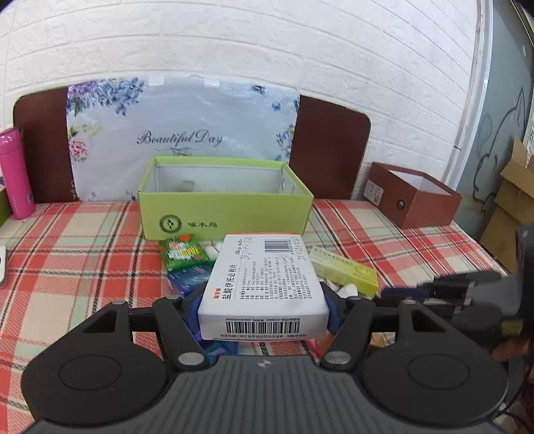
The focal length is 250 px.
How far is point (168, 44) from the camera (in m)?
0.35
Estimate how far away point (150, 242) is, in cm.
36.9
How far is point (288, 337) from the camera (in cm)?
11.3
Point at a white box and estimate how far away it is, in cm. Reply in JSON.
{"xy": [264, 292], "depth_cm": 12.9}
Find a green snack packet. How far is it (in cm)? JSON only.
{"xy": [182, 252], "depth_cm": 33.9}
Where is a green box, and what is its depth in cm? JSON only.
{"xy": [208, 198], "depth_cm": 35.4}
